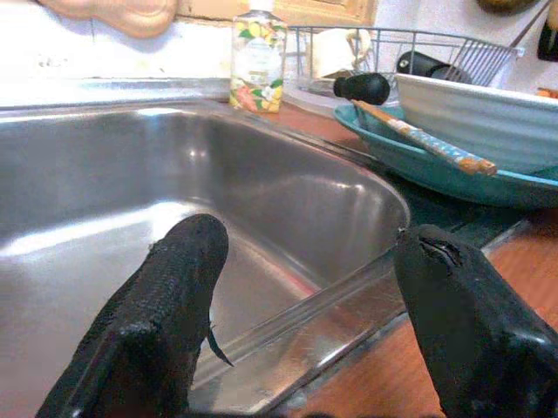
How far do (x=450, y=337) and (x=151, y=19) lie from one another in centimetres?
53.7

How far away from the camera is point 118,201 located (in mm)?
454

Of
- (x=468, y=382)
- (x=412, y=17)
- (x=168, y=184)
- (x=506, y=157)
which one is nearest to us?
(x=468, y=382)

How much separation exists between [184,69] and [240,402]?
542mm

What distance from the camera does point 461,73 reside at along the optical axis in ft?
1.899

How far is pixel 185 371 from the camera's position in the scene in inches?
2.84

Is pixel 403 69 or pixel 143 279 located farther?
pixel 403 69

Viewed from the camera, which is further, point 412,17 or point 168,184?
point 412,17

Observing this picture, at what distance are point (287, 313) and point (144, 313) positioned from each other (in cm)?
9.0

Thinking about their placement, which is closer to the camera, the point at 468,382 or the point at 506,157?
the point at 468,382

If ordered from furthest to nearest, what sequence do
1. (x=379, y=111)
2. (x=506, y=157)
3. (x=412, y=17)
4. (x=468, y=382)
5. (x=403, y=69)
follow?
(x=412, y=17)
(x=403, y=69)
(x=379, y=111)
(x=506, y=157)
(x=468, y=382)

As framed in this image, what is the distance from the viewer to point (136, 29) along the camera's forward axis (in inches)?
18.52

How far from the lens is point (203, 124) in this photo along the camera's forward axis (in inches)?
17.99

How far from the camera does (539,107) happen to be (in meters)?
0.210

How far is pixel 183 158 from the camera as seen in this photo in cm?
47.2

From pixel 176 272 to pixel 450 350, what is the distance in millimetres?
58

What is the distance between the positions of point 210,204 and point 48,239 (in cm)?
19.7

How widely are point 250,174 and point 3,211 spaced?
27.1 centimetres

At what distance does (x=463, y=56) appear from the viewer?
2.062 ft

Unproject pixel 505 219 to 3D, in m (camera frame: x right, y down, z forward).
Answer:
(0.148, 0.005, 0.232)

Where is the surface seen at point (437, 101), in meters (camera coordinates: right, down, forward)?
(0.107, -0.076, 0.242)

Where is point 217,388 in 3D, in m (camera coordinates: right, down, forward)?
(-0.020, 0.055, 0.108)

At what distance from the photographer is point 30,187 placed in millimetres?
388
